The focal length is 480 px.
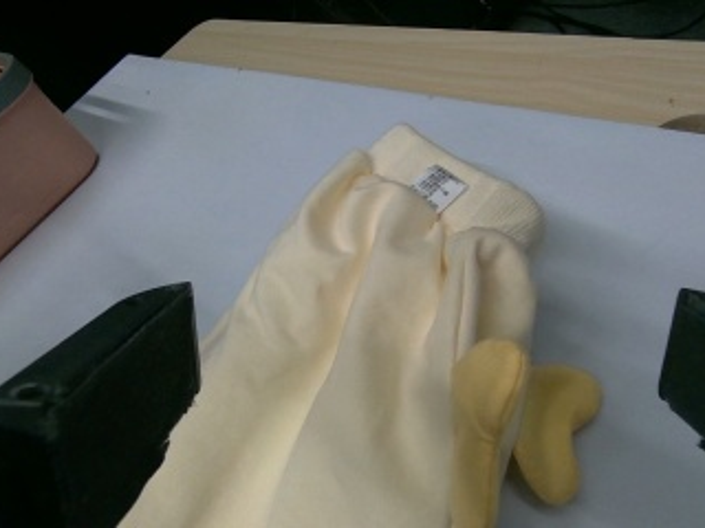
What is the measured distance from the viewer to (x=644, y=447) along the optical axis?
0.496 feet

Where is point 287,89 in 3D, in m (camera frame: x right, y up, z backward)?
(-0.049, 0.135, -0.371)

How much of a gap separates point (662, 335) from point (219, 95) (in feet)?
1.208

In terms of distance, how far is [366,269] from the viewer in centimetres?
17.0

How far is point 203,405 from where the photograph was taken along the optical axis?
0.565 ft

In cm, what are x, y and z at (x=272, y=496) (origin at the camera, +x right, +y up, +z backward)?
(-2.8, -8.3, -17.2)

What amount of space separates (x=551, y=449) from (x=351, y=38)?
38.2cm

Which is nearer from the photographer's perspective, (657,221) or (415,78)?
(657,221)

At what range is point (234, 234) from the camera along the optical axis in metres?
0.297

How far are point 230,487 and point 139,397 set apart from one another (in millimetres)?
126

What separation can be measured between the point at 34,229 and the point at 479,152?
35.3 cm

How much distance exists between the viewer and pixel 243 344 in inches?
6.99

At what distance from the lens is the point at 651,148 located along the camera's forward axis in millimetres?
214

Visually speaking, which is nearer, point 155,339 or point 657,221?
point 155,339

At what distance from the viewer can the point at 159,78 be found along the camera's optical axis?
0.475 meters

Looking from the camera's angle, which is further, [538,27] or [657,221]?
[538,27]

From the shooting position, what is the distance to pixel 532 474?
151 millimetres

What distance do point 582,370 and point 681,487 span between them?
0.045 m

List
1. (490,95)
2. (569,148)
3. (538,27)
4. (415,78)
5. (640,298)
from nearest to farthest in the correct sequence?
(640,298) < (569,148) < (490,95) < (415,78) < (538,27)

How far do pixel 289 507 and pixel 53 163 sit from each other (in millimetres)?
351

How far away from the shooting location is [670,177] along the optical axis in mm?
202

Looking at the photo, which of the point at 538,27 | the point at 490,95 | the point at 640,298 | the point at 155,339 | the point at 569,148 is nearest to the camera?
the point at 155,339

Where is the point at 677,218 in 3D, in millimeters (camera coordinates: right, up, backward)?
(135, 19, -190)
